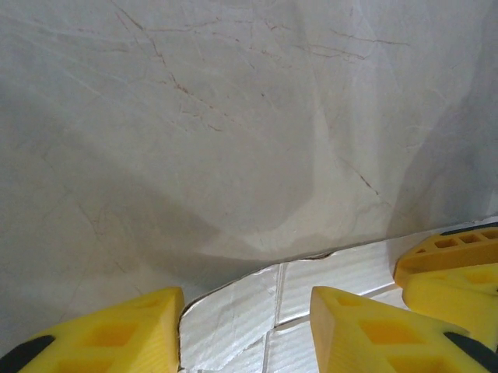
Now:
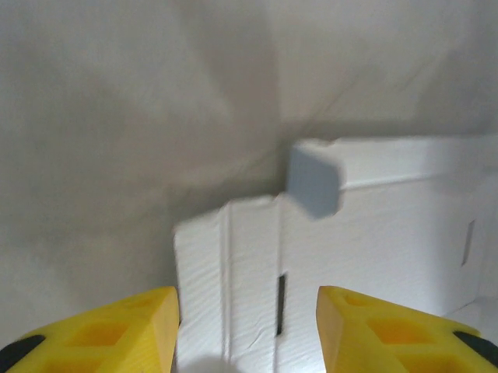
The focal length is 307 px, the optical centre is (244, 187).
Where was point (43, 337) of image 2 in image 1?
on the gripper
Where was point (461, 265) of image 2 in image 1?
hidden
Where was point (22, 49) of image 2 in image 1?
out of view
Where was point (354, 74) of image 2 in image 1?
[354, 216]
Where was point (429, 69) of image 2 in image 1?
[441, 178]
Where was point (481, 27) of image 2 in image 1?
out of view
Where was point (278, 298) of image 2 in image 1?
out of view
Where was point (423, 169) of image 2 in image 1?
hidden
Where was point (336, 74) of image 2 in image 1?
[331, 225]
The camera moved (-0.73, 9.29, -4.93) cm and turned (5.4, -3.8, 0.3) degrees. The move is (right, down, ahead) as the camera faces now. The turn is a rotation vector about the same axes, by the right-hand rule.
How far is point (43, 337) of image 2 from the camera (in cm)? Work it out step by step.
Same point in image 1: it moves with the camera, so can't triangulate
Depth by eye ≈ 6.3 cm
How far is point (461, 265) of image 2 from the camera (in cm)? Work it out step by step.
Same point in image 1: hidden, so can't triangulate
Depth by eye ≈ 27.2 cm
